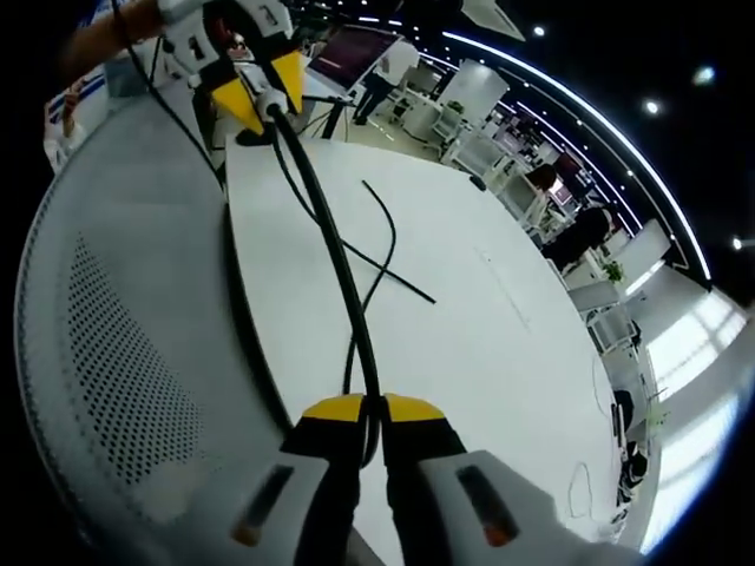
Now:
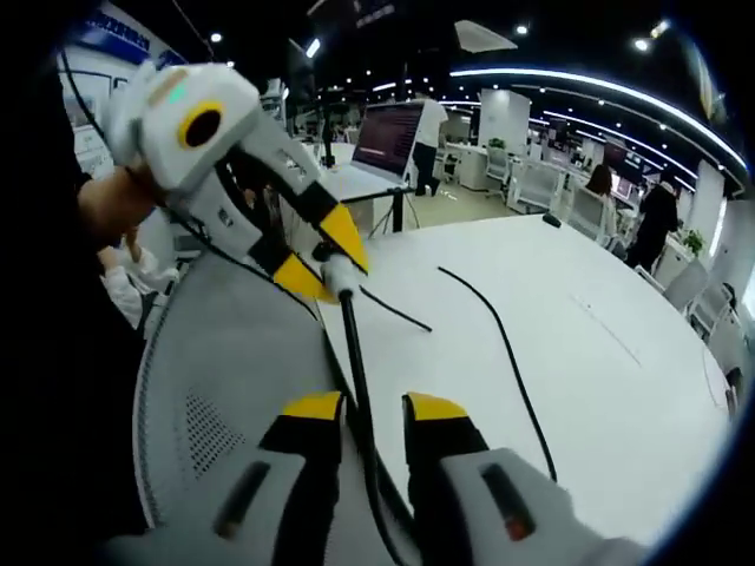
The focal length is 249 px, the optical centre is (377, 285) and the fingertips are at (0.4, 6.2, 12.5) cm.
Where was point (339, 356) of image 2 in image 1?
[236, 239]
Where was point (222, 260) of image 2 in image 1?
[155, 105]
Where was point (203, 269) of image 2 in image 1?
[134, 113]
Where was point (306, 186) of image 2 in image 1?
[272, 33]
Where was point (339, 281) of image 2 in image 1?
[271, 98]
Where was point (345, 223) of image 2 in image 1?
[292, 66]
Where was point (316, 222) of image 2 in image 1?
[268, 61]
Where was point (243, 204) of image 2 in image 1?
[213, 33]
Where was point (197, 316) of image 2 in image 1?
[111, 161]
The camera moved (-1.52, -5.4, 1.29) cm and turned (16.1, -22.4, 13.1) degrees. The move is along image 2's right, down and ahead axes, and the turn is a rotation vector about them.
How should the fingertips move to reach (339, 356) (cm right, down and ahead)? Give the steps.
Same point in image 1: (236, 239)
Lens distortion: too large to triangulate
Depth by eye ≈ 37.6 cm
Right of the camera ≈ -6.0 cm
Down from the camera ≈ 11.2 cm
Offset = (right, down, depth) − fingertips = (-6.0, 11.2, 37.6) − (0.4, 6.2, 12.5) = (-6.4, 5.0, 25.1) cm
Between the fingers? no
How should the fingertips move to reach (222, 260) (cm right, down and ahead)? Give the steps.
Same point in image 1: (155, 105)
Lens distortion: too large to triangulate
Depth by eye ≈ 22.8 cm
Right of the camera ≈ -16.5 cm
Down from the camera ≈ -2.7 cm
Offset = (right, down, depth) − fingertips = (-16.5, -2.7, 22.8) − (0.4, 6.2, 12.5) = (-16.9, -8.9, 10.3) cm
Between the fingers? no
